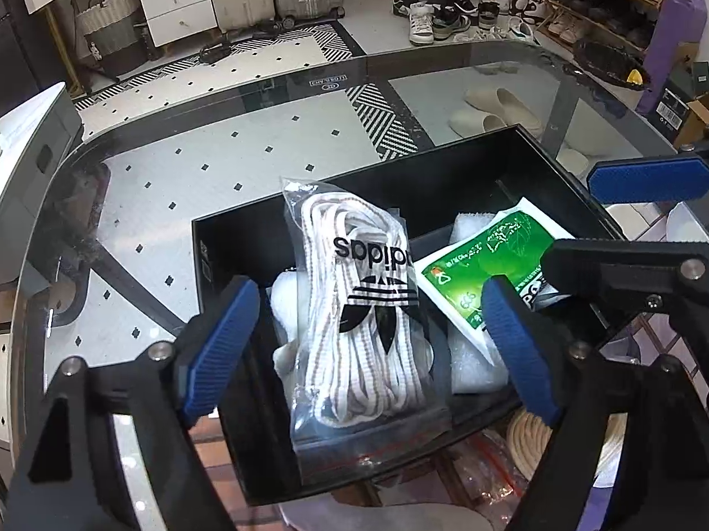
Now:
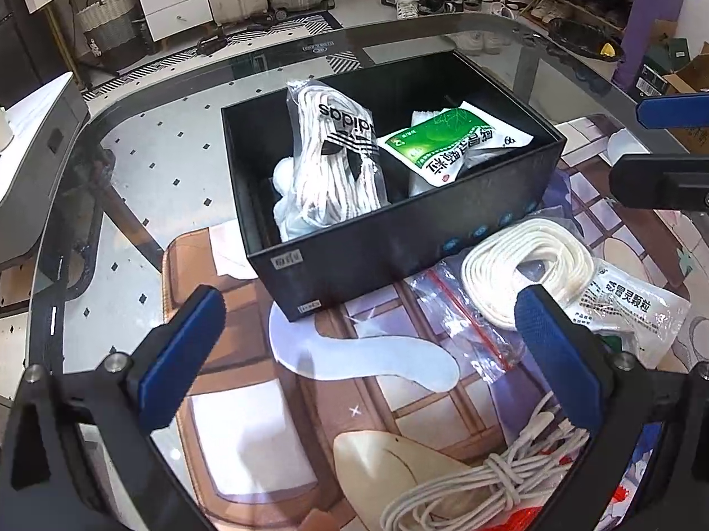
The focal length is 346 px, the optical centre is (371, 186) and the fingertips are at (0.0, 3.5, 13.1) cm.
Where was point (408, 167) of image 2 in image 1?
[458, 329]
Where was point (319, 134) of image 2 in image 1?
[335, 290]
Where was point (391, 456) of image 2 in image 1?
out of view
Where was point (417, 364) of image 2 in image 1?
out of view
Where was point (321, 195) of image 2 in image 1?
[340, 387]
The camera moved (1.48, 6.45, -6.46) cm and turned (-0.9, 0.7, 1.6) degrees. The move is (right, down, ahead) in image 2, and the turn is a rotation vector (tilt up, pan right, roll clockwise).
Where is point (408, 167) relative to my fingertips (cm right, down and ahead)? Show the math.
Same point in image 1: (458, 329)
Lens distortion: significant, but it mostly cancels in the depth
With the camera's turn undone = (458, 329) rotated by (0.9, -0.7, -1.6) degrees = (457, 320)
Disparity in y = 320 - 167 = 153 px
Pixels from centre = 320 - 186 = 134 px
Depth = (focal length * move down - pixels from centre * move ahead) / disparity = (346 * 6.45 - 134 * (-6.46)) / 153 = (2231.7 - (-865.64)) / 153 = 3097.34 / 153 = 20.2 cm
Right of the camera = (x - centre x) * depth / focal length = (408 - 371) * 20.2 / 346 = 2.2 cm
Down from the camera = (y - centre y) * depth / focal length = (167 - 186) * 20.2 / 346 = -1.1 cm
From the fingertips = (right, down, depth) - fingertips = (2.2, -1.1, 20.2) - (0.0, 3.5, 13.1) = (2.2, -4.6, 7.1) cm
Between the fingers? no
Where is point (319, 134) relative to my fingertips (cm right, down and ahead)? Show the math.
Same point in image 1: (335, 290)
Lens distortion: small
With the camera's turn undone = (335, 290) rotated by (0.9, -0.7, -1.6) degrees = (334, 285)
Disparity in y = 285 - 134 = 151 px
Pixels from centre = 285 - 186 = 99 px
Depth = (focal length * move down - pixels from centre * move ahead) / disparity = (346 * 6.45 - 99 * (-6.46)) / 151 = (2231.7 - (-639.54)) / 151 = 2871.24 / 151 = 19.0 cm
Right of the camera: about -2.9 cm
Down from the camera: about -3.0 cm
From the fingertips = (right, down, depth) - fingertips = (-2.9, -3.0, 19.0) - (0.0, 3.5, 13.1) = (-2.9, -6.5, 5.9) cm
Between the fingers? no
